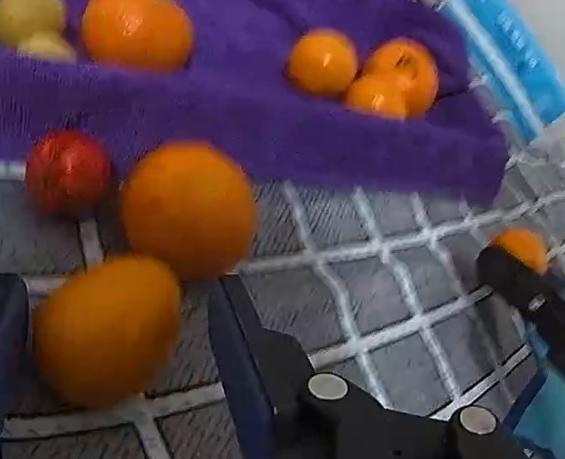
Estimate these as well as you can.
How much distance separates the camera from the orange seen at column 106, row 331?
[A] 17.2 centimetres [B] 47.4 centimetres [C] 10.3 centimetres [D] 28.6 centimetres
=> [C]
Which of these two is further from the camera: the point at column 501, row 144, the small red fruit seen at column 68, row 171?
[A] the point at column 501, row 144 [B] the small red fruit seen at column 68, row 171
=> [A]
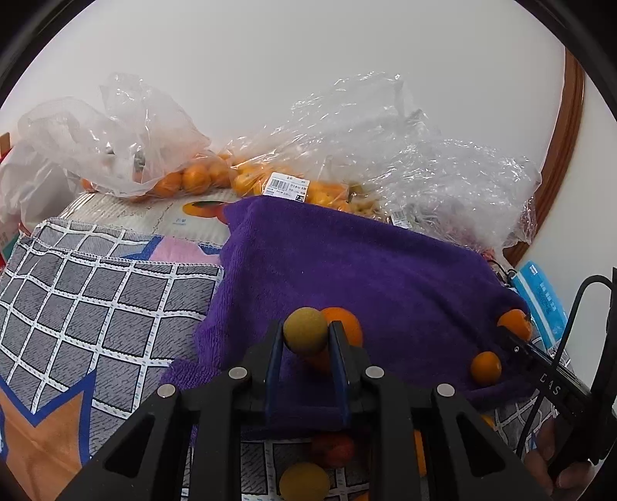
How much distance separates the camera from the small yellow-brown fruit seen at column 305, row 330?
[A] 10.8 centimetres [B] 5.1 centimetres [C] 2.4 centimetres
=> [A]
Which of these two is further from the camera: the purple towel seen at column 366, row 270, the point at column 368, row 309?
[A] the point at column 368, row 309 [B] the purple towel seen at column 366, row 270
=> [B]
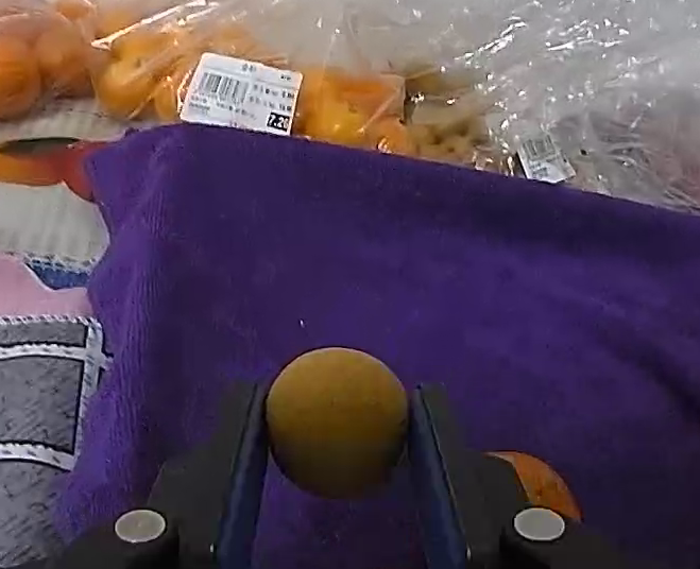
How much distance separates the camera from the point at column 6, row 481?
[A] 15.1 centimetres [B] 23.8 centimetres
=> [A]
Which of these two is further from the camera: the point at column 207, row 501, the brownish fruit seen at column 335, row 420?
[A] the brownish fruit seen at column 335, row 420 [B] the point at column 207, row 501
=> [A]
